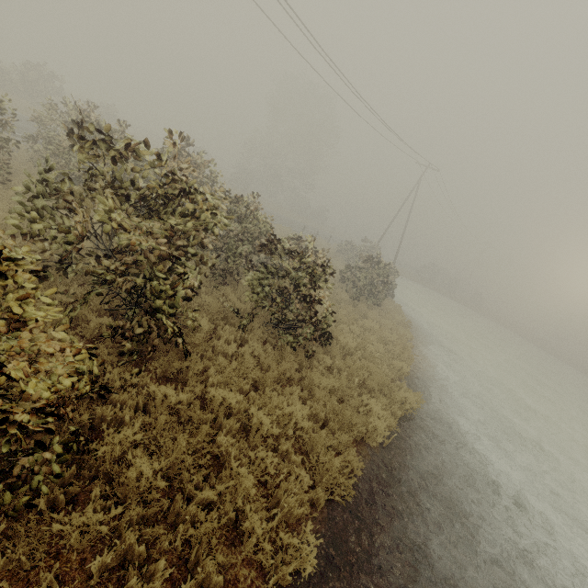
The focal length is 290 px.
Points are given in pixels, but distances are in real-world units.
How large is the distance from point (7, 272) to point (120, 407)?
294cm

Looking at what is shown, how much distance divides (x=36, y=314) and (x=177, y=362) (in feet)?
10.4

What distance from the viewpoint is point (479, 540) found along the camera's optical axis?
5.73 metres

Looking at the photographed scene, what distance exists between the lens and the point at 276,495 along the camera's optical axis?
14.1 feet

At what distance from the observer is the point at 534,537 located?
660cm

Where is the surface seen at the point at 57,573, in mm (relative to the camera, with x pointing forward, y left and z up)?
(2834, 2280, -2697)

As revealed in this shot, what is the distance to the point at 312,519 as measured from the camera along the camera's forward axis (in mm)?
4484

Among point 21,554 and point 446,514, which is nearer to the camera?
point 21,554

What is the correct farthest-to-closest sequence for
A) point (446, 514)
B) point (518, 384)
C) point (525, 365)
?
point (525, 365) → point (518, 384) → point (446, 514)

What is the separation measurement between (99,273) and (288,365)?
4.16 meters

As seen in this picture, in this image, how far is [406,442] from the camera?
7398 mm

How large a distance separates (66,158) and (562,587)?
16778 mm

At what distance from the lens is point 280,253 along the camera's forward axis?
728cm

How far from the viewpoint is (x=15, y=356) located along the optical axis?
231 centimetres

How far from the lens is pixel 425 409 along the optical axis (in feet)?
31.2

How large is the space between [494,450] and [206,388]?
9.48 m

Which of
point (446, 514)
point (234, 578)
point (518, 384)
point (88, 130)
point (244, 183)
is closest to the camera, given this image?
point (234, 578)

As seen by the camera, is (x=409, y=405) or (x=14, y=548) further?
(x=409, y=405)

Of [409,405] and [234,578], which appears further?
[409,405]

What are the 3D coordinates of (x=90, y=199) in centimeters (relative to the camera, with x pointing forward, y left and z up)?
(452, 313, 145)

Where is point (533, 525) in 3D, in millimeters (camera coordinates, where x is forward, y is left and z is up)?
(6961, -5667, -5493)

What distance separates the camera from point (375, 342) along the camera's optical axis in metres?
11.8
